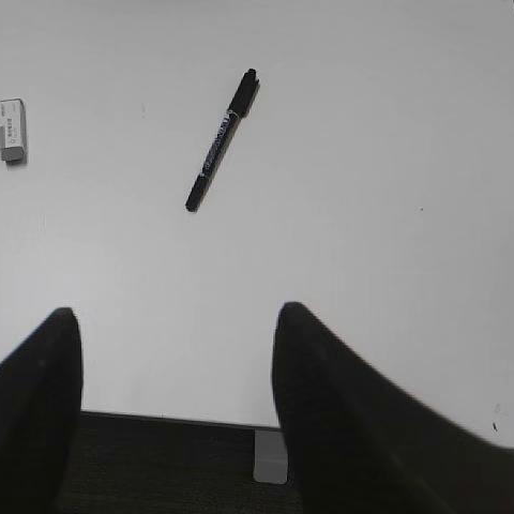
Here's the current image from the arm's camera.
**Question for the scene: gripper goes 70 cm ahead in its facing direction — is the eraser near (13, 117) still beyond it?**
no

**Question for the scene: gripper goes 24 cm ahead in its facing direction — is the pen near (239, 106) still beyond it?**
yes

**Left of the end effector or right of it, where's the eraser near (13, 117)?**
From what I can see, left.

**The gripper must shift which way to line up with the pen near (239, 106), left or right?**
I'm going with right.

